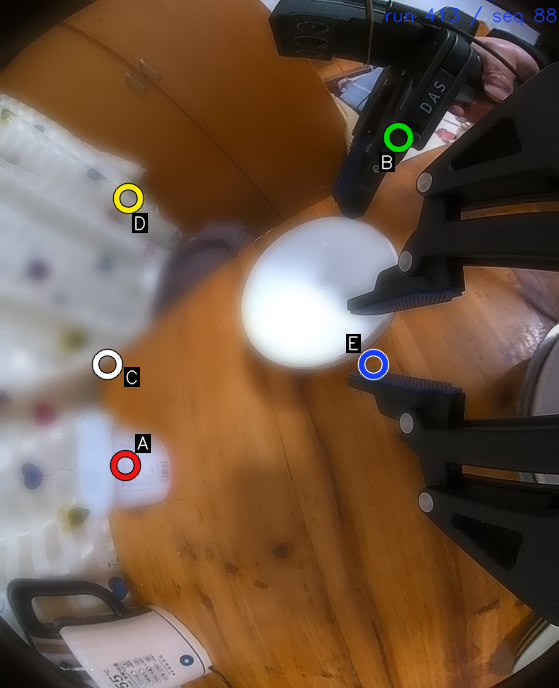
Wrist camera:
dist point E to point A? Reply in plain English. ~9.6 inches
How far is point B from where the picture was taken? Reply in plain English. I'd say 3.6 inches.
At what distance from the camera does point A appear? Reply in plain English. Somewhere near 7.9 inches.
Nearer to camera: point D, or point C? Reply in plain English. Looks like point C.
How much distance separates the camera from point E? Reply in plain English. Point E sits about 7.5 inches away.
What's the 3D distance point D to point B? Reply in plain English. Around 31.2 inches, point to point.
